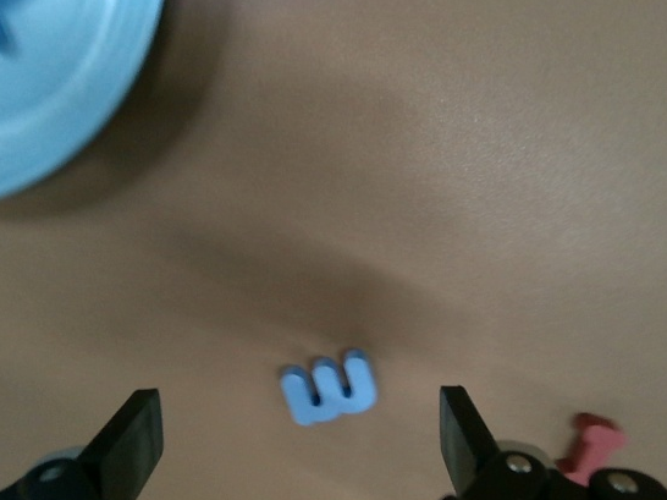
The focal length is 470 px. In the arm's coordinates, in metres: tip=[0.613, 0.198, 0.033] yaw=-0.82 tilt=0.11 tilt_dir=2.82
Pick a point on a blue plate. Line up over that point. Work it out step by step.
Blue plate: pixel (51, 9)
Going straight down, the gripper lands at: (314, 349)
Error right in the image ≈ -0.095 m
Error up in the image ≈ 0.136 m
Image right, in the arm's axes = (cos(yaw), sin(yaw)) = (cos(-0.82), sin(-0.82)) = (0.682, -0.731)
Image up, in the arm's axes = (-sin(yaw), cos(yaw)) = (0.731, 0.682)
Move = error right × image right + error up × image up = -0.095 × (0.682, -0.731) + 0.136 × (0.731, 0.682) = (0.035, 0.162) m
New position = tip + move = (0.613, 0.198) + (0.035, 0.162) = (0.648, 0.360) m
Length of the move = √(0.035² + 0.162²) = 0.166 m
Lined up before moving (within 0.02 m)? 0.166 ≥ 0.02, so no
